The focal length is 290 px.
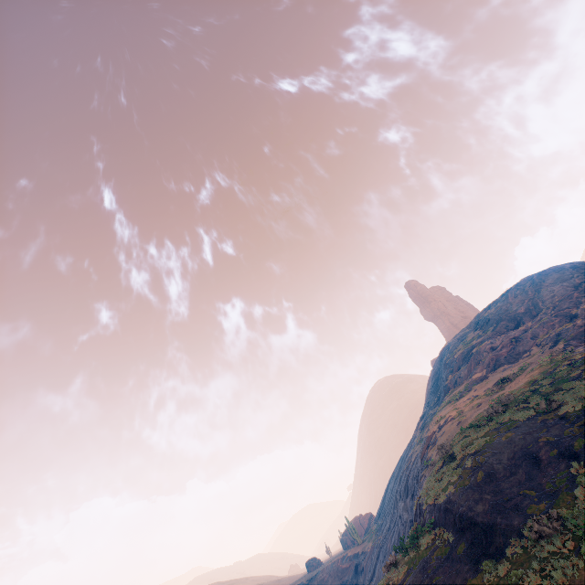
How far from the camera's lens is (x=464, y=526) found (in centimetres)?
1291

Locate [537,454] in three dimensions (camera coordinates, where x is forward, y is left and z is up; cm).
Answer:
(1369, -1144, -759)

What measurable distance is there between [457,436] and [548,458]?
798 cm

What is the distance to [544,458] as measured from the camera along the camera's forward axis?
13320 mm

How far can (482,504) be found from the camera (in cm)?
1304

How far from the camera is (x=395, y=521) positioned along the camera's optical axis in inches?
1448

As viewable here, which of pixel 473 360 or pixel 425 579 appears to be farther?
pixel 473 360

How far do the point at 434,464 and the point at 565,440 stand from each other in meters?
9.38

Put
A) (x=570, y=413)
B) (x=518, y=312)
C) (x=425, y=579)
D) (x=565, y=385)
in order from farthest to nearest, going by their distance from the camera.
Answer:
(x=518, y=312)
(x=565, y=385)
(x=570, y=413)
(x=425, y=579)

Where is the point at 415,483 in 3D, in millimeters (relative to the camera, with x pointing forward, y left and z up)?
(29812, -12531, -19425)

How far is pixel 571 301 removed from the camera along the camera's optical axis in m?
36.3

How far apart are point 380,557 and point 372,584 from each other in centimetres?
281

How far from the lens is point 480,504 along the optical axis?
1309 cm

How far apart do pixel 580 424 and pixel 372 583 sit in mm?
35112

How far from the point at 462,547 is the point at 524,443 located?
5999 mm

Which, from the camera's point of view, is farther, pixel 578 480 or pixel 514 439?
pixel 514 439

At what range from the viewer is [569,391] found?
55.9ft

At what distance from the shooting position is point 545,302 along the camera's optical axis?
4112 cm

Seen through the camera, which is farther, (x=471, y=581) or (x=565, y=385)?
(x=565, y=385)

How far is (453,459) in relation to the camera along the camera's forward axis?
17.8 m

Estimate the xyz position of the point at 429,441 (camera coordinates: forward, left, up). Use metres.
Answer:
(28.22, -13.18, -14.42)

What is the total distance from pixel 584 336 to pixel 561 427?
20780 millimetres

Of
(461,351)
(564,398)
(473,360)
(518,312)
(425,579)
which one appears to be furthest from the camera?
(461,351)
